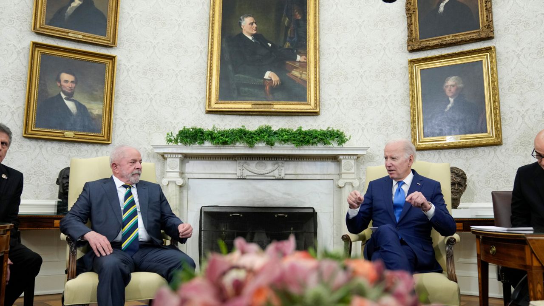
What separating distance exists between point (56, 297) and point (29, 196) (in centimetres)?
118

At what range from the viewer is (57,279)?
14.9 ft

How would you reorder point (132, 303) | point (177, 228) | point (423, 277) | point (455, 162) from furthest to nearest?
point (455, 162) → point (132, 303) → point (177, 228) → point (423, 277)

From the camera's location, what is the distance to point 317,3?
5.39 meters

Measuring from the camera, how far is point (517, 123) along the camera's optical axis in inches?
178

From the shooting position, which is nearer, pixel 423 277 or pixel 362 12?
pixel 423 277

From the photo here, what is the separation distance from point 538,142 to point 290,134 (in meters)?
2.61

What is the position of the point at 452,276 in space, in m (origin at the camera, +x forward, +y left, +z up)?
(2.76, -1.25, -0.86)

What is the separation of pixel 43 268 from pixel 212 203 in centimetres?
202

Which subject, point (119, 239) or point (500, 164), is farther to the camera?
point (500, 164)

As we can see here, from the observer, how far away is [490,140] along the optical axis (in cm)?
458

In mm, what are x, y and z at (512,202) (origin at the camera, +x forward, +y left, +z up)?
(3186, -1930, -393)

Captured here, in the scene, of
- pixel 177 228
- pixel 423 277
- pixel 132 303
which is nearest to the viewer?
pixel 423 277

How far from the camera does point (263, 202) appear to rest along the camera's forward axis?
16.4ft

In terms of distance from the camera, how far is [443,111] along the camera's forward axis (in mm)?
4902

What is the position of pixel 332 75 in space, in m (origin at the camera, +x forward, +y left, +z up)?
(5.33, -0.81, 1.05)

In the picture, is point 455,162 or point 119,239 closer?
point 119,239

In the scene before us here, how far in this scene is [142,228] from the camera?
317 centimetres

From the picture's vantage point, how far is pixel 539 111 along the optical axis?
14.6ft

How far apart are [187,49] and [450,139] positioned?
3546 millimetres

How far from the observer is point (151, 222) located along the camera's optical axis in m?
3.19

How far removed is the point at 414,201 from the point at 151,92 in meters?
3.74

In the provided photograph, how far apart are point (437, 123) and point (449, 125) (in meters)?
0.13
